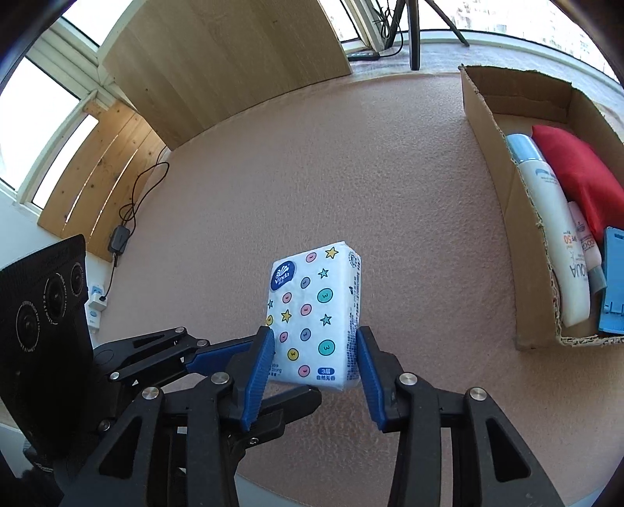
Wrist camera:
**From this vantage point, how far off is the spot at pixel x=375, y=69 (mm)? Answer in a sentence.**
The estimated depth of the spot at pixel x=375, y=69 from the camera is 288 mm.

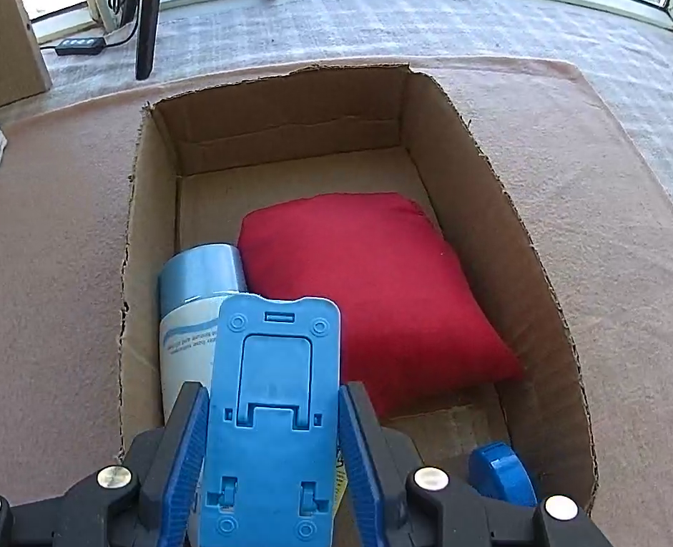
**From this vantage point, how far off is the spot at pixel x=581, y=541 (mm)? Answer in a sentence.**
The estimated depth of the spot at pixel x=581, y=541 from the camera is 57 mm.

